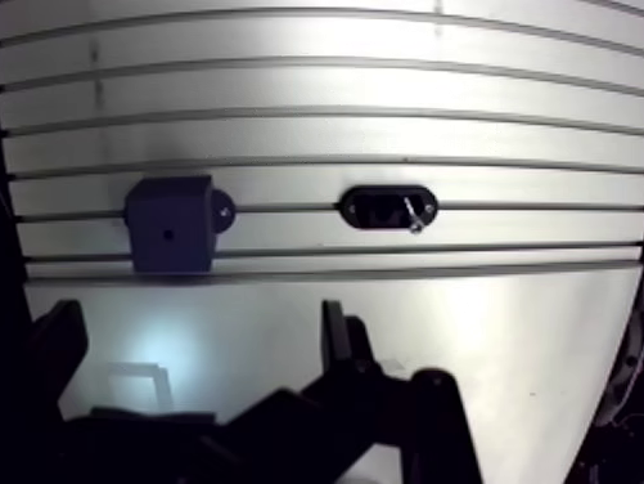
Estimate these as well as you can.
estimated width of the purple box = 7.8 cm
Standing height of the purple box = 6.7 cm
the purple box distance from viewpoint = 43.9 cm
